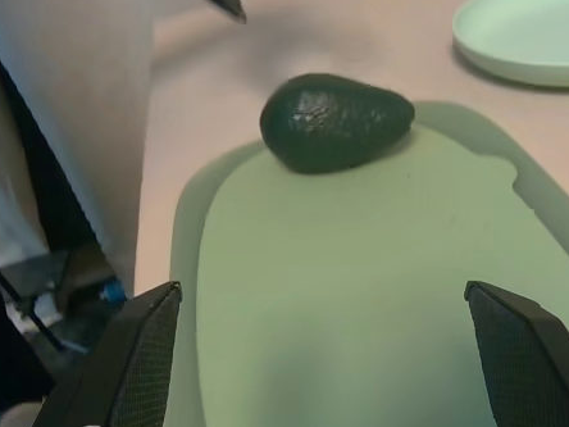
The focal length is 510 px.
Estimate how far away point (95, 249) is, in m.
1.277
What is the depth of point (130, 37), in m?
0.961
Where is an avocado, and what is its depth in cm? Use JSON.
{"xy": [327, 122], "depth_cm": 30.6}
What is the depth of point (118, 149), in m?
1.102
